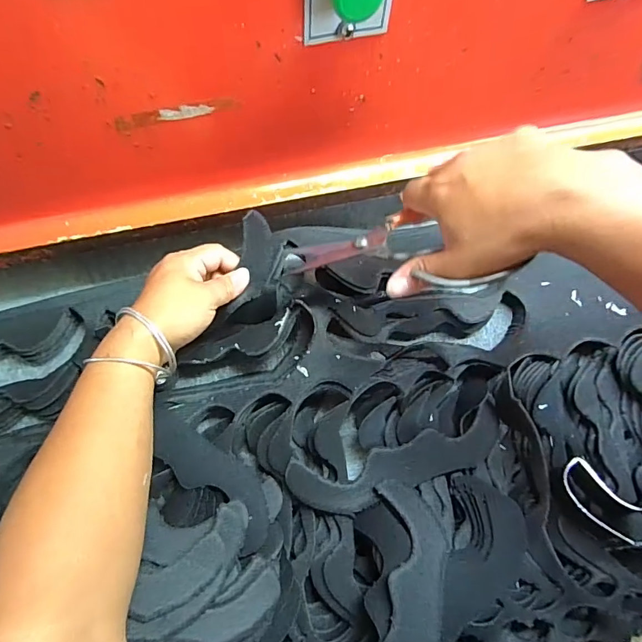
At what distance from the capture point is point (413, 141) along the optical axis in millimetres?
454

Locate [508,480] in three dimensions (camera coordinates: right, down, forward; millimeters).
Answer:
(183, 159, 407)

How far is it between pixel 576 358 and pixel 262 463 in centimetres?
35.3

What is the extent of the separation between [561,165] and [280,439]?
291 millimetres

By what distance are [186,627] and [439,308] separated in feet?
1.208

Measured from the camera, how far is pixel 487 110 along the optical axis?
43.3cm

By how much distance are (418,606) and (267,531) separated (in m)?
0.137

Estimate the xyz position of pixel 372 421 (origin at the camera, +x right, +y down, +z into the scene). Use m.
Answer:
(0.049, 0.099, 0.401)

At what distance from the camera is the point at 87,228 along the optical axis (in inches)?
16.06

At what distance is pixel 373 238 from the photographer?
1.150 ft

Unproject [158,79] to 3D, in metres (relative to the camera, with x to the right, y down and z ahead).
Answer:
(-0.117, -0.168, 0.326)

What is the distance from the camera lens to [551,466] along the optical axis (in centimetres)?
40.7

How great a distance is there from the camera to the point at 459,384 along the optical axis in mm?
445

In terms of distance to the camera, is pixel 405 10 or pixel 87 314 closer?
pixel 405 10

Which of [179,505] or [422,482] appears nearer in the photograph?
[179,505]

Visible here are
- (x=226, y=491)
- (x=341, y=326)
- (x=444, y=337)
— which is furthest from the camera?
(x=444, y=337)

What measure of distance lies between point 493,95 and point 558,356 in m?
0.249

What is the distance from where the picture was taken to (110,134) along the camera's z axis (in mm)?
349

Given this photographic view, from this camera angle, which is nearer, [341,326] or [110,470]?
[110,470]

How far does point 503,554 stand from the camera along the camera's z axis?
0.347 meters

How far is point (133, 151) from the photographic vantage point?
364 millimetres

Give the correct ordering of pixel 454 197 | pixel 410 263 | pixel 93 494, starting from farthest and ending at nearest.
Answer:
1. pixel 410 263
2. pixel 454 197
3. pixel 93 494

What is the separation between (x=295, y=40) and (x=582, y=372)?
0.403m
